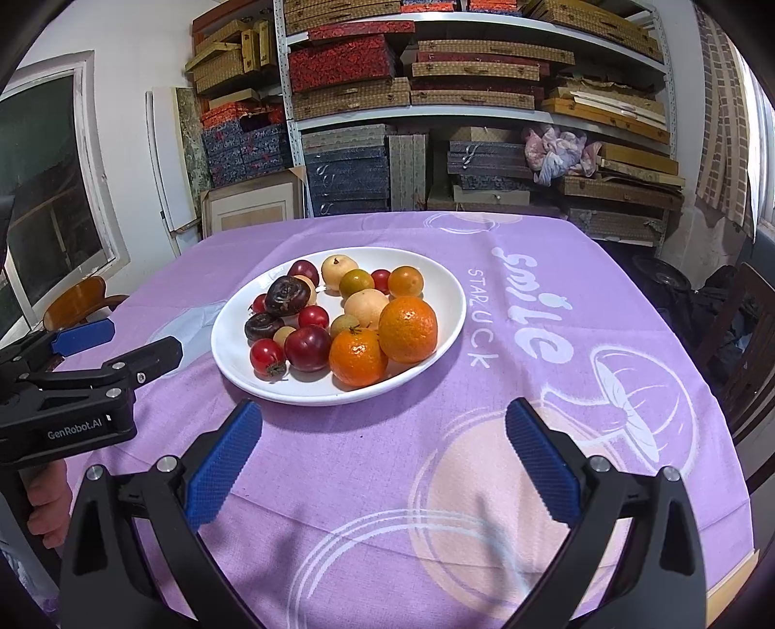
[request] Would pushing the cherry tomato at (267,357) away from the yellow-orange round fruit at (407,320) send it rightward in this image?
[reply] no
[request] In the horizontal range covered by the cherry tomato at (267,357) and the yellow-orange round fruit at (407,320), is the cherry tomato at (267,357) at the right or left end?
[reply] left
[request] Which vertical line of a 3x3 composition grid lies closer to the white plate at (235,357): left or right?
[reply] left
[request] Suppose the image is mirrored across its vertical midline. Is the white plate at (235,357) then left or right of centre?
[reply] right
